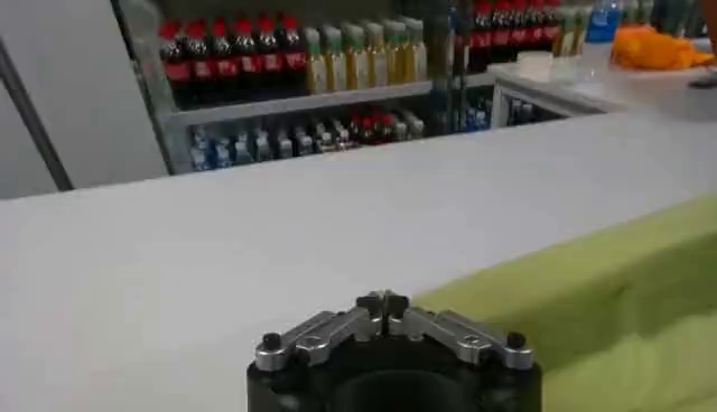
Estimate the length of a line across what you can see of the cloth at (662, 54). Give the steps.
Real size ≈ 8.8 cm
Edge pixels: (662, 68), (664, 35)
Size in pixels = √((664 - 662)² + (68 - 35)²) = 33 px
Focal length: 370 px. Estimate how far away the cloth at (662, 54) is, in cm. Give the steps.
Depth = focal length · real size / size in pixels = 370 · 8.8 / 33 = 98.7 cm
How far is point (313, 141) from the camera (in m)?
1.355
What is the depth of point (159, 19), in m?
1.296
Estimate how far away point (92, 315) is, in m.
0.316
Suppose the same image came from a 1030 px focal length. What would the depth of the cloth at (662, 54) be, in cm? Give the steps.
Depth = focal length · real size / size in pixels = 1030 · 8.8 / 33 = 274.7 cm
